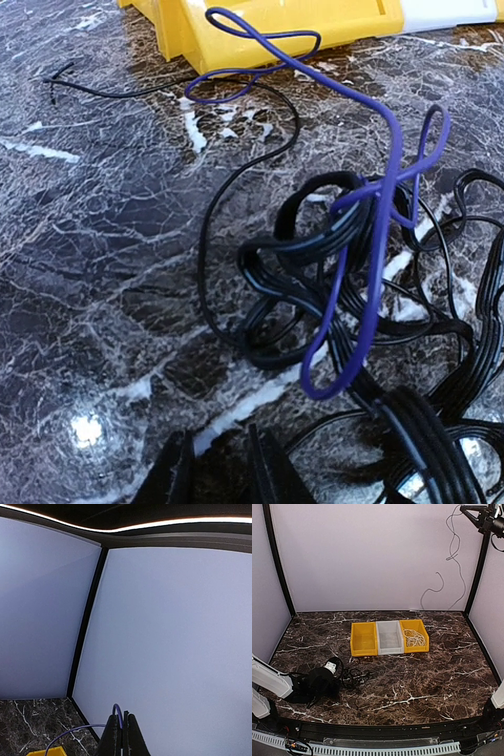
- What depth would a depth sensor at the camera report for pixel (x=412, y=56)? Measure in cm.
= 19.3
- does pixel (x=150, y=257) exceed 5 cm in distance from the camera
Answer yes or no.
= Yes
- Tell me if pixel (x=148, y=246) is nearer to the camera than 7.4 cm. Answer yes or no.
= No
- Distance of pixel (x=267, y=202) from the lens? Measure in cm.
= 13.5
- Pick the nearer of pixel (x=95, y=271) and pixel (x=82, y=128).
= pixel (x=95, y=271)
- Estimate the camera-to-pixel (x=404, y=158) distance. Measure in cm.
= 15.1
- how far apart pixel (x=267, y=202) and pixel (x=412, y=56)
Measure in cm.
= 15.6
